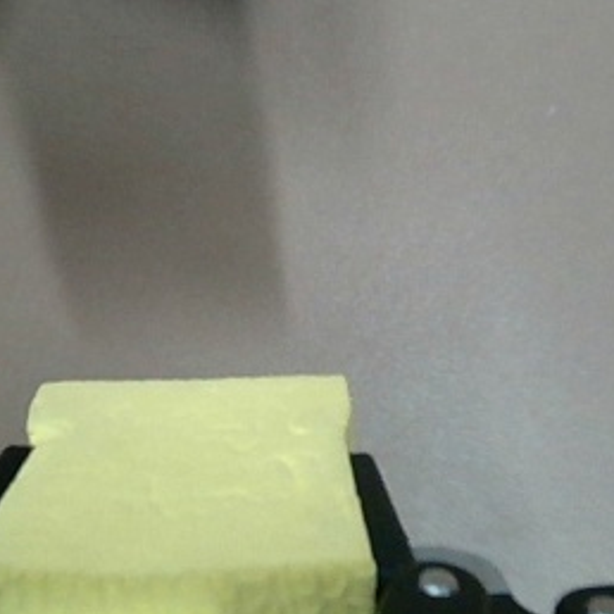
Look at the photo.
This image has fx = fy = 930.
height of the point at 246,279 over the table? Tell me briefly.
It's 0.0 cm up.
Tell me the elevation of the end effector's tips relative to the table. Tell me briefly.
The drop is 11.0 cm.
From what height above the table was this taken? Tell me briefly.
It's 26.1 cm up.
